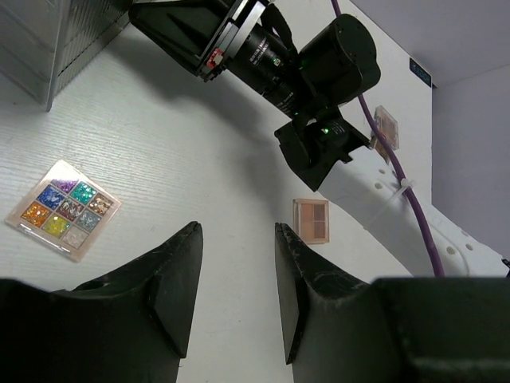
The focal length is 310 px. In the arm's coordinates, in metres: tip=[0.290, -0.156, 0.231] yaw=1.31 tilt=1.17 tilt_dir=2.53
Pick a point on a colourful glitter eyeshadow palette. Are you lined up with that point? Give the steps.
Colourful glitter eyeshadow palette: pixel (66, 211)
Where the gripper would land, going straight down: (112, 236)
Error right in the image ≈ -0.044 m
Error up in the image ≈ 0.024 m
Image right, in the arm's axes = (cos(yaw), sin(yaw)) = (cos(1.31), sin(1.31)) = (0.258, 0.966)
Image up, in the arm's axes = (-sin(yaw), cos(yaw)) = (-0.966, 0.258)
Move = error right × image right + error up × image up = -0.044 × (0.258, 0.966) + 0.024 × (-0.966, 0.258) = (-0.035, -0.036) m
New position = tip + move = (0.290, -0.156) + (-0.035, -0.036) = (0.255, -0.192) m
Distance to move = √((-0.035)² + (-0.036)²) = 0.050 m
Lined up (within 0.02 m)? 0.050 ≥ 0.02, so no
